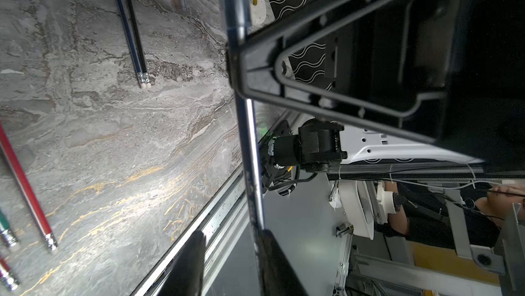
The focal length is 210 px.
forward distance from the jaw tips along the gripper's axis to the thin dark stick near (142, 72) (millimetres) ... 208
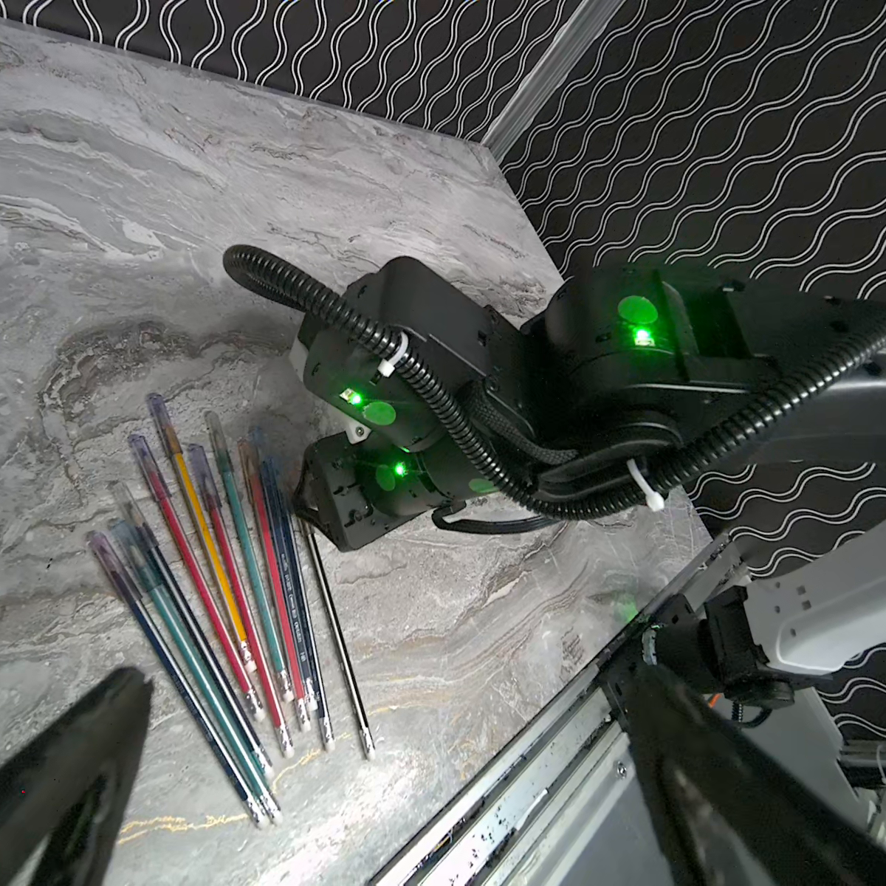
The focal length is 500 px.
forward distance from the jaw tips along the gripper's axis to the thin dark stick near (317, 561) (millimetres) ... 227
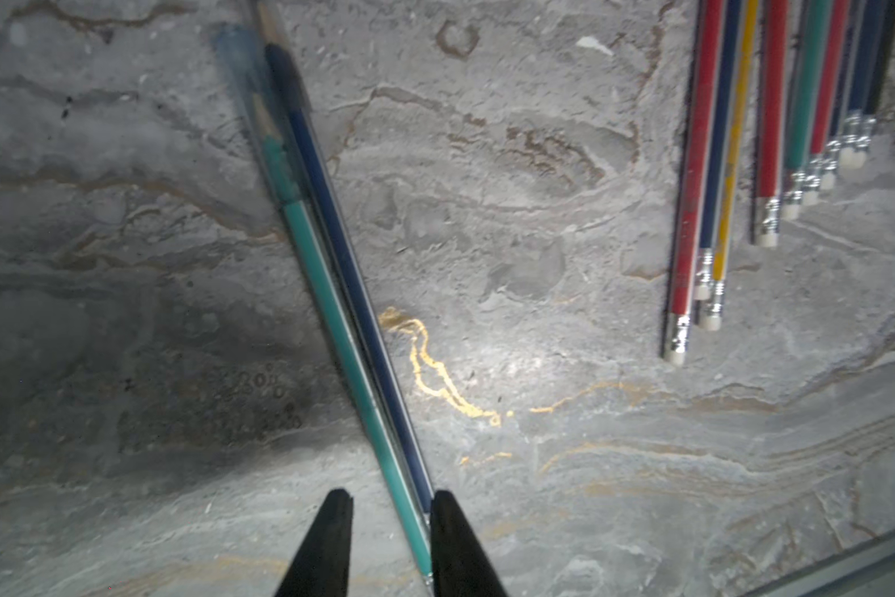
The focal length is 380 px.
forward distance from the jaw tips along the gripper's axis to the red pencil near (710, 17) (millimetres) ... 107
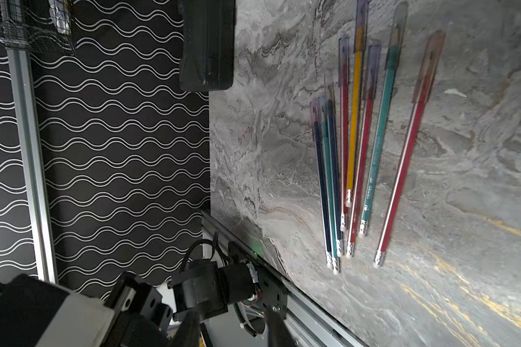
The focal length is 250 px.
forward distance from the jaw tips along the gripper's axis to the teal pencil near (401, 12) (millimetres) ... 194
